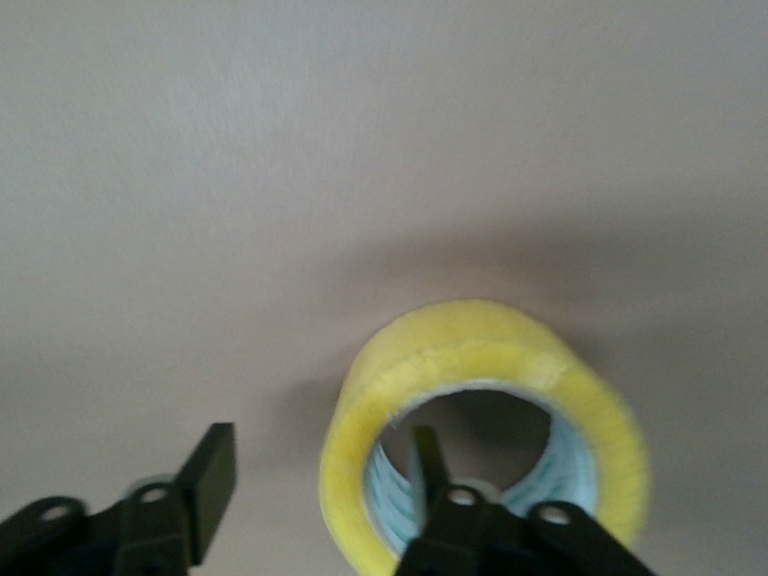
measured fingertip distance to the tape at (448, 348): 5 cm
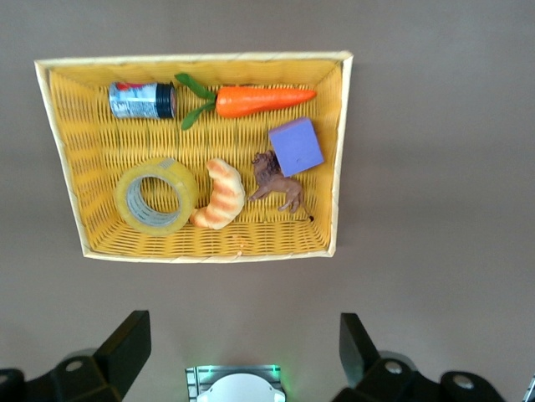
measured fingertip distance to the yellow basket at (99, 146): 43 cm
